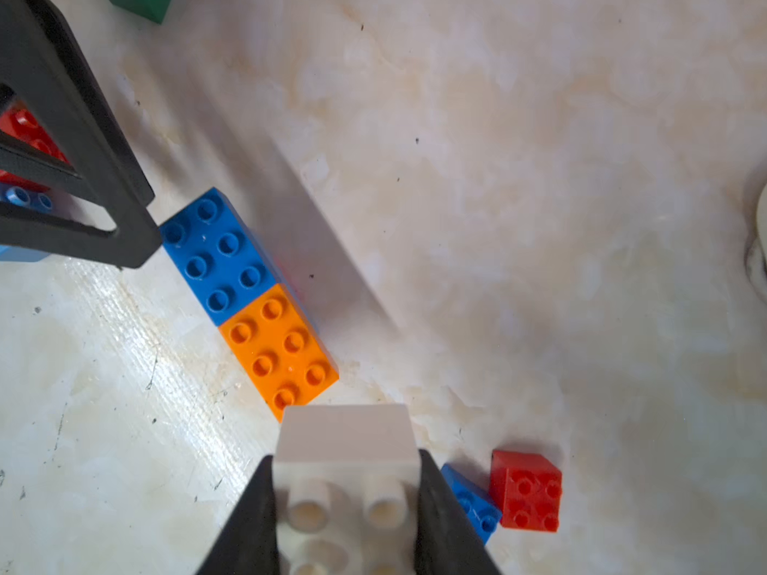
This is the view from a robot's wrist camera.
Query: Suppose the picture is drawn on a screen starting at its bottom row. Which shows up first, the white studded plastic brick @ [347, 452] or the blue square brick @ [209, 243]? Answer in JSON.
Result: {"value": "the white studded plastic brick"}
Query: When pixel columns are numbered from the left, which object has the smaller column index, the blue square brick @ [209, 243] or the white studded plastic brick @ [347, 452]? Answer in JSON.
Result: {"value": "the blue square brick"}
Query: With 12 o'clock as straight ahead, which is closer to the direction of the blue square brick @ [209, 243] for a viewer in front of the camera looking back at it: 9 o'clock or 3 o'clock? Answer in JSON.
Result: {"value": "3 o'clock"}
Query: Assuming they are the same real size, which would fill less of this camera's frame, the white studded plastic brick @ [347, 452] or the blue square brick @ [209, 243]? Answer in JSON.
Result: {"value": "the blue square brick"}
